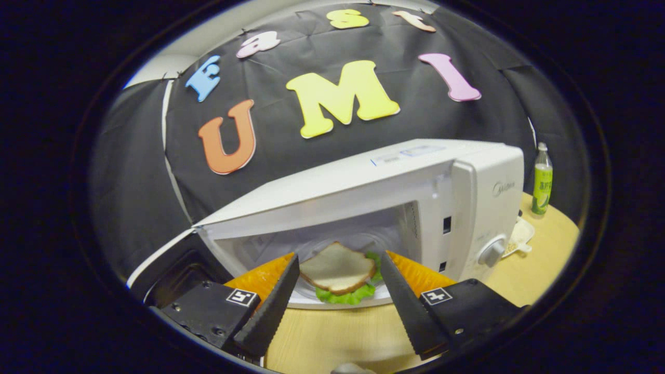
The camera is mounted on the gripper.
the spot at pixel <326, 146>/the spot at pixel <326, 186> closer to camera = spot at pixel <326, 186>
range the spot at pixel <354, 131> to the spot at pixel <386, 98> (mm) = 184
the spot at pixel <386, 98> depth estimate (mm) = 477
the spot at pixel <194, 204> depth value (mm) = 505
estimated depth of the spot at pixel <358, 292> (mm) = 227
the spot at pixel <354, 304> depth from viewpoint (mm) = 213
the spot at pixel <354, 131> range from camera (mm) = 523
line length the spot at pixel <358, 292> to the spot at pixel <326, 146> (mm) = 487
